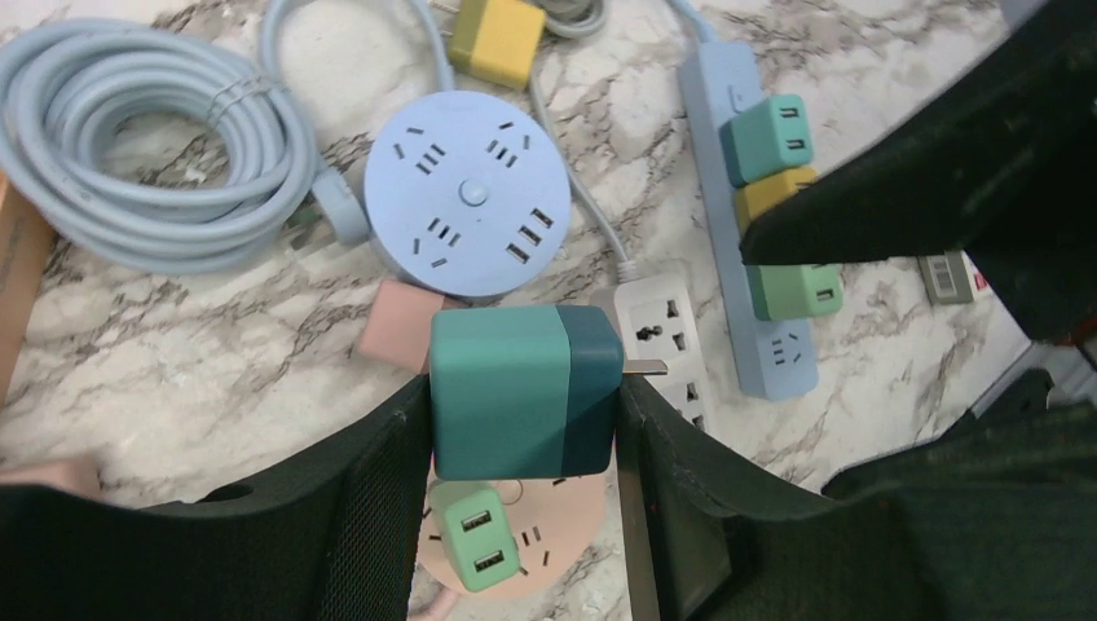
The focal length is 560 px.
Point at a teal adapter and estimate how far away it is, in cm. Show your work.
Location: (466, 503)
Edge pixels: (442, 541), (506, 520)
Apparent span = √((506 − 442)² + (541 − 520)²) = 67 px
Actual span ≈ 2.8 cm
Depth = focal length × actual span / apparent span = 560 × 2.8 / 67 = 23.4 cm
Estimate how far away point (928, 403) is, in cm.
43.6
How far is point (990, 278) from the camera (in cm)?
17.1
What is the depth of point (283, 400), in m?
0.28
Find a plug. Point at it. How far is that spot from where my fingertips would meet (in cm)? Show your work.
Where the fingertips would meet: at (526, 387), depth ≈ 14.9 cm
Plug: at (527, 361), depth ≈ 12.8 cm
Forward = object depth − fingertip depth = 12.8 − 14.9 = -2.1 cm
Right of the fingertips ≈ 0.1 cm
Down from the fingertips ≈ -0.8 cm
Total distance = √(forward² + right² + down²) = √((-2.1)² + 0.1² + (-0.8)²) = 2.2 cm
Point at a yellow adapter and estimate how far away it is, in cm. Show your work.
Location: (497, 35)
Edge pixels: (455, 27), (536, 50)
Apparent span = √((536 − 455)² + (50 − 27)²) = 84 px
Actual span ≈ 4.4 cm
Depth = focal length × actual span / apparent span = 560 × 4.4 / 84 = 29.3 cm
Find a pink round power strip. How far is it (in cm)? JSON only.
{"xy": [554, 507], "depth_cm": 29.3}
